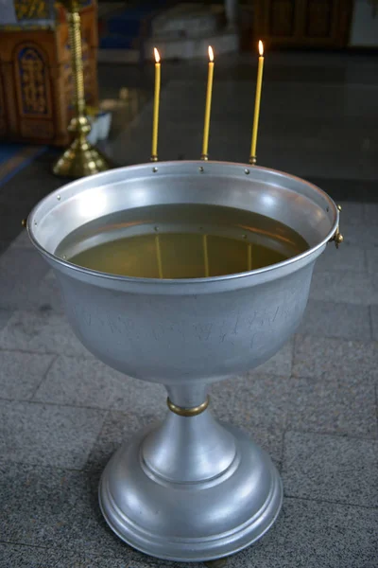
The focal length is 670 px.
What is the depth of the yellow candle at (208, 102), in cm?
155.4
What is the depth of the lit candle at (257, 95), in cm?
148.7
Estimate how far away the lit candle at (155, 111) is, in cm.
152.0
